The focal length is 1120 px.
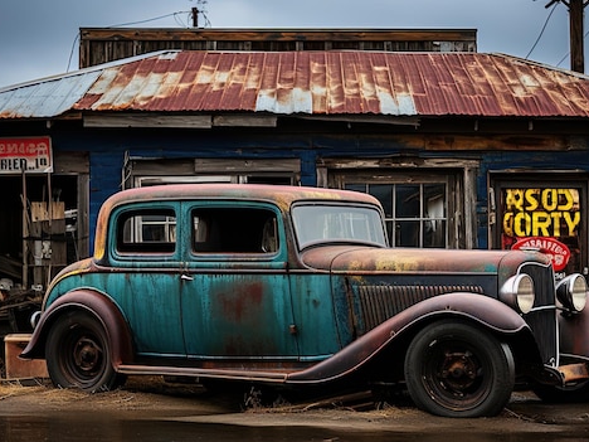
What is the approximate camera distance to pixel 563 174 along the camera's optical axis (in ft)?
40.2

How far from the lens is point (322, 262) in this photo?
26.2 feet

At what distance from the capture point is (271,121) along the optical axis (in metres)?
11.9

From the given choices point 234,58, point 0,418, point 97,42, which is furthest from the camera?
point 97,42

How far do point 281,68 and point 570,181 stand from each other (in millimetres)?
3678

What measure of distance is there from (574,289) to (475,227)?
389 cm

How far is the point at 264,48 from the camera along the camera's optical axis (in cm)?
1881

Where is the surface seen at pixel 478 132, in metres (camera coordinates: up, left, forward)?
(0.96, -2.01, 12.20)

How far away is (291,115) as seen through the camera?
11828 millimetres

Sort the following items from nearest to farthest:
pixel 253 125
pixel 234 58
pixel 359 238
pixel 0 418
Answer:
pixel 0 418, pixel 359 238, pixel 253 125, pixel 234 58

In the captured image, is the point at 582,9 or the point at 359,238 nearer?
the point at 359,238

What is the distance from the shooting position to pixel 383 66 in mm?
13727

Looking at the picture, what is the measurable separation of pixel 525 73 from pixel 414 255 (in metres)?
6.19

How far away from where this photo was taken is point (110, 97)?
12.2m

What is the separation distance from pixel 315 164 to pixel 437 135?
4.49 ft

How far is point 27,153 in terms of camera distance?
40.2 feet

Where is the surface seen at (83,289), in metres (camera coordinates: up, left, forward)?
(-0.53, 1.65, 8.77)

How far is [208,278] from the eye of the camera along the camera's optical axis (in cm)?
828

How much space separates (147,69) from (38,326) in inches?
207

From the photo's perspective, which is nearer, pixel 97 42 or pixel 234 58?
pixel 234 58

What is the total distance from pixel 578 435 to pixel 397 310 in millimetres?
1632

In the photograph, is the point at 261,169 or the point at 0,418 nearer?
the point at 0,418

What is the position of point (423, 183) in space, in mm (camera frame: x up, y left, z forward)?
(417, -1423, 12375)
